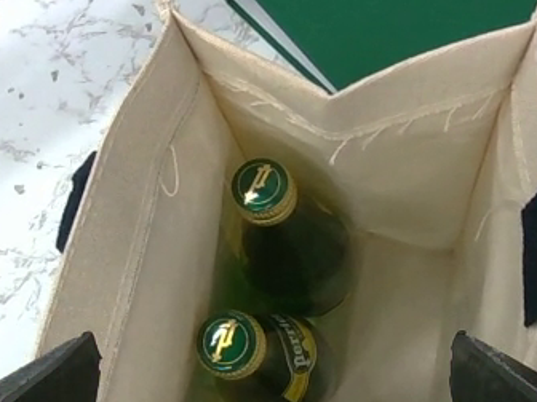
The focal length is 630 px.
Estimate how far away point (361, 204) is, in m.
0.313
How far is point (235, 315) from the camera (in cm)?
25.9
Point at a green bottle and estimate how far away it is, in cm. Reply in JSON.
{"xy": [280, 343], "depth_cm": 30.2}
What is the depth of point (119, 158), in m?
0.214
